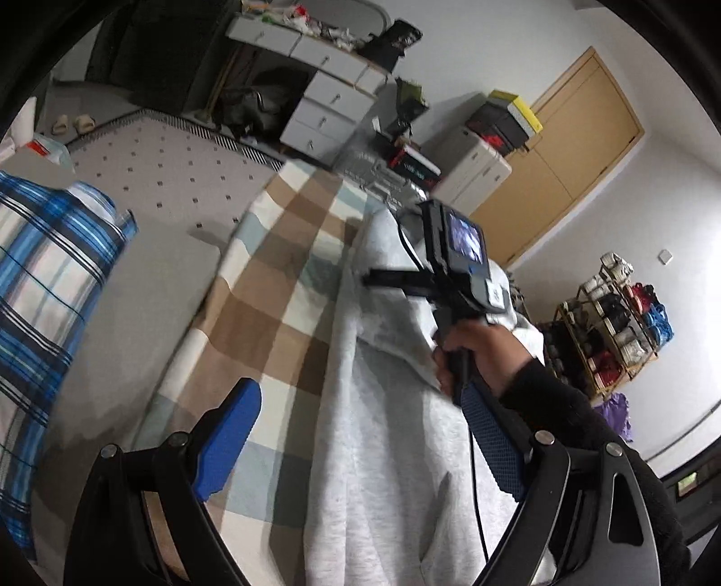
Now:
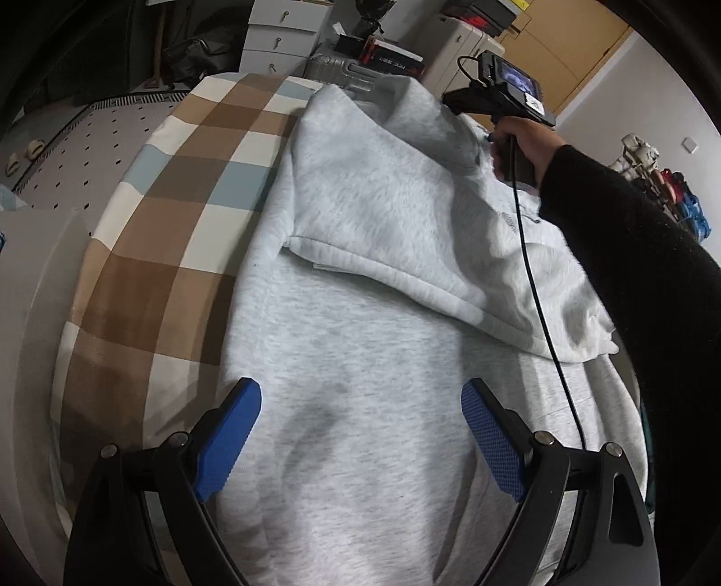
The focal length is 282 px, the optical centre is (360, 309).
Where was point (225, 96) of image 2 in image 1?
[301, 187]
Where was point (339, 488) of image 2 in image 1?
[370, 479]
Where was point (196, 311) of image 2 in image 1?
[293, 355]
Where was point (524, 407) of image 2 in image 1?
hidden
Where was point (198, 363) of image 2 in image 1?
[295, 388]
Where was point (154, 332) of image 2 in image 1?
[264, 360]
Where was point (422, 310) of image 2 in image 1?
[422, 384]
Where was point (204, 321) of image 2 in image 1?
[298, 362]
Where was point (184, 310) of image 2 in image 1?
[285, 351]
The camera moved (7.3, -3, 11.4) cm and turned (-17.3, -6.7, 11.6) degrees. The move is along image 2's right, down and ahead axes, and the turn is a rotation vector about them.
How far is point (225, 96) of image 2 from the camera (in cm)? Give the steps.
Same point in image 1: (301, 187)
Lens distortion: too large to triangulate
Estimated depth ~ 25.1 cm
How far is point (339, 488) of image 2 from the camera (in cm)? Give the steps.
Same point in image 1: (370, 479)
Lens distortion: too large to triangulate
Estimated depth ~ 13.9 cm
